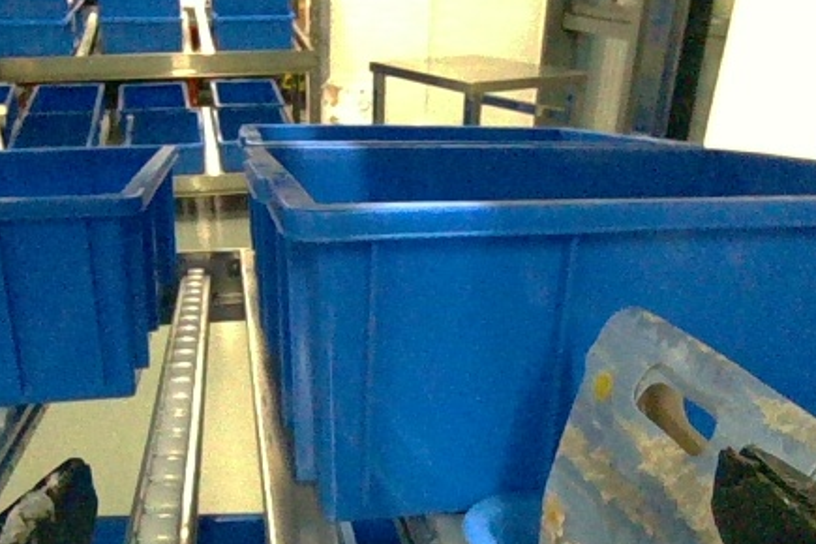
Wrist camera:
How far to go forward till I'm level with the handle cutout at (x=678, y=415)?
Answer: around 13.6 cm
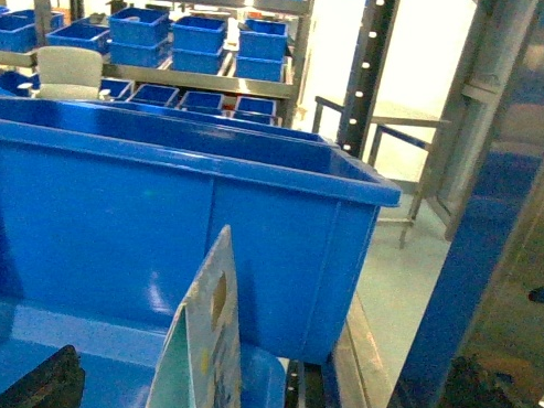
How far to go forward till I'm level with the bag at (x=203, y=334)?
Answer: around 7.0 cm
